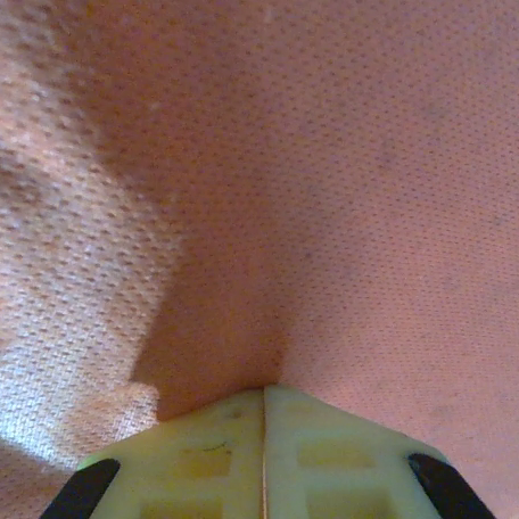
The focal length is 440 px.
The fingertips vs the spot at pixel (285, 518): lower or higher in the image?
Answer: higher
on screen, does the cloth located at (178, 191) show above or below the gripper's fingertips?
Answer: above
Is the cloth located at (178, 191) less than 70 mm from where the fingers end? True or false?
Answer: true
